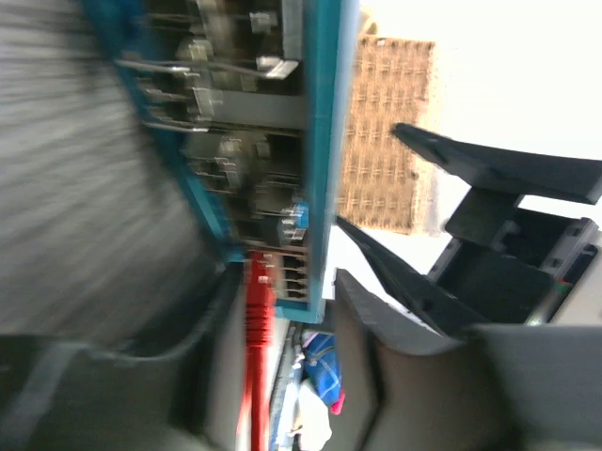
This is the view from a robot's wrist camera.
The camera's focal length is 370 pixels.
Q1. Distance, point 402,117 to point 412,103, in centimetres? Round it.
A1. Between point 402,117 and point 412,103, the distance is 2 centimeters.

Q2. Distance, point 545,170 to point 421,47, in centimetres? Round it.
A2. Between point 545,170 and point 421,47, the distance is 32 centimeters.

Q3. Distance, point 228,258 to point 398,116, in centimetres? Round it.
A3. Between point 228,258 and point 398,116, the distance is 38 centimeters.

